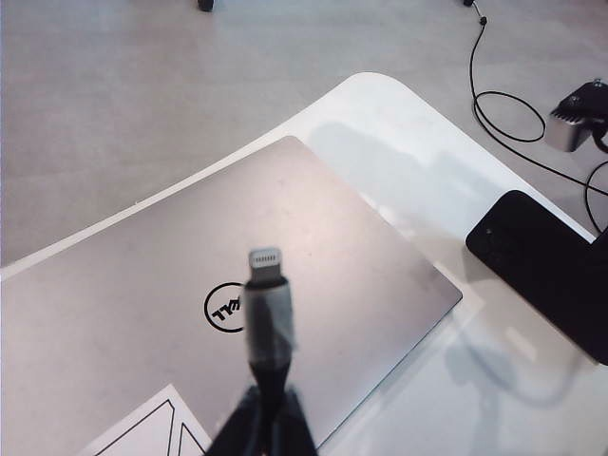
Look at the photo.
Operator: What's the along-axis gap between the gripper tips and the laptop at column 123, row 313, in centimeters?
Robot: 17.4 cm.
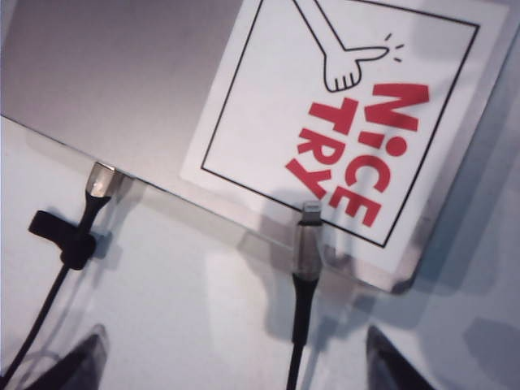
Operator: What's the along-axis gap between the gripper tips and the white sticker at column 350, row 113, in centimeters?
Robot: 6.2 cm.
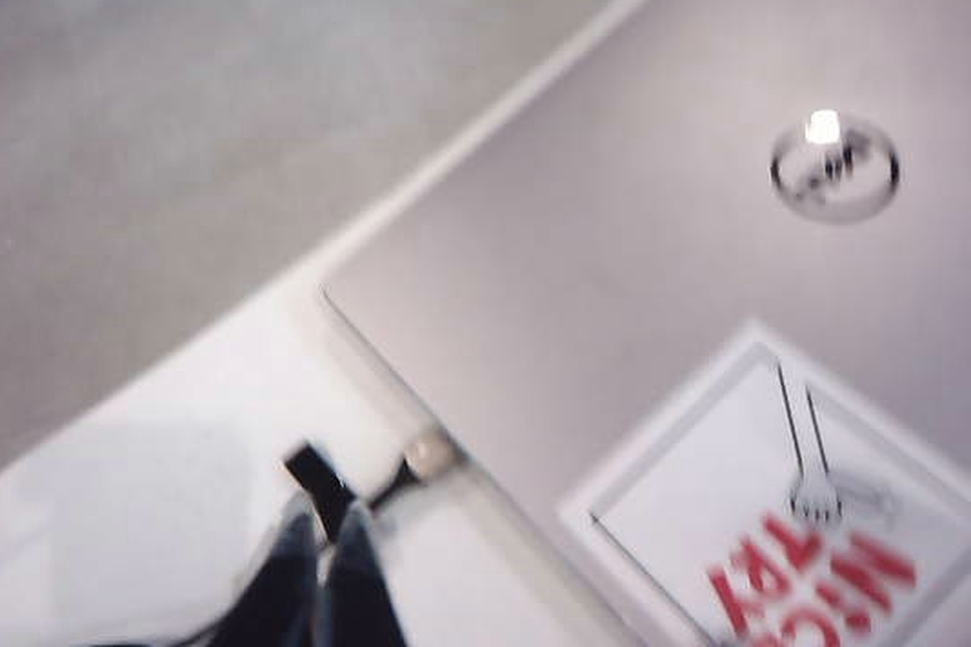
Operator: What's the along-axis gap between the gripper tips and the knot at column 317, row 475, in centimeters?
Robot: 15.7 cm.
